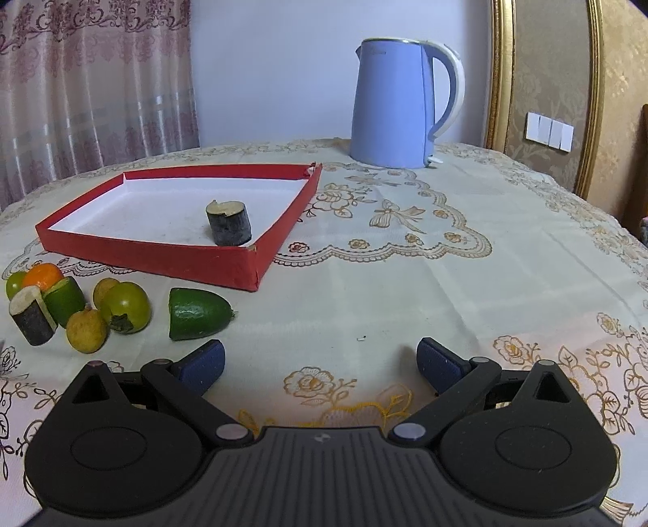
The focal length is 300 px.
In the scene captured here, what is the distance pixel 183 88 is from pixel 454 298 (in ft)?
4.66

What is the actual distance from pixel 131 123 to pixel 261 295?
1171mm

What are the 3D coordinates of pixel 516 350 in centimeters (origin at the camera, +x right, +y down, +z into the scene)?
(11.9, 4.8, 15.4)

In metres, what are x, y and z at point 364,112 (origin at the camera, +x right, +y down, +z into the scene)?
(0.072, -0.267, 0.459)

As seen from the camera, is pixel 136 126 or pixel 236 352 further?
pixel 136 126

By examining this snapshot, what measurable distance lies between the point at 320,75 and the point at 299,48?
13.8cm

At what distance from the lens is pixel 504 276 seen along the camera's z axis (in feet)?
0.73

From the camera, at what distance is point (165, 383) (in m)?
0.07

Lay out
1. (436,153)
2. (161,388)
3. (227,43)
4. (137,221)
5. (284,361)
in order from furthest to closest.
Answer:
(227,43)
(436,153)
(137,221)
(284,361)
(161,388)

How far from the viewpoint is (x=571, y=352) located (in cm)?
14.5

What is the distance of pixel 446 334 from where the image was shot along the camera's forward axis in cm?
17.2

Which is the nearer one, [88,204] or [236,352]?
[236,352]

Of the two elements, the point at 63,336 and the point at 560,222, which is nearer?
the point at 63,336

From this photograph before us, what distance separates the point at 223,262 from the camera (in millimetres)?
197

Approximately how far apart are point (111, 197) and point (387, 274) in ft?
1.33

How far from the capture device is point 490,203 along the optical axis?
0.36m

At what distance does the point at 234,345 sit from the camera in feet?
0.55

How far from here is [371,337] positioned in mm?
172

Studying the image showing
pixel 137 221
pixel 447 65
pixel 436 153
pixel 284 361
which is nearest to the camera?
pixel 284 361

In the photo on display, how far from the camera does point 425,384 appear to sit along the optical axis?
142 millimetres

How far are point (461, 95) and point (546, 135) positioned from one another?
0.56m

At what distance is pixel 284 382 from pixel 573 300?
0.24 m

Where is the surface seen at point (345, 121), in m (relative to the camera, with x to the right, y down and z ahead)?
(0.090, -0.556, 1.032)
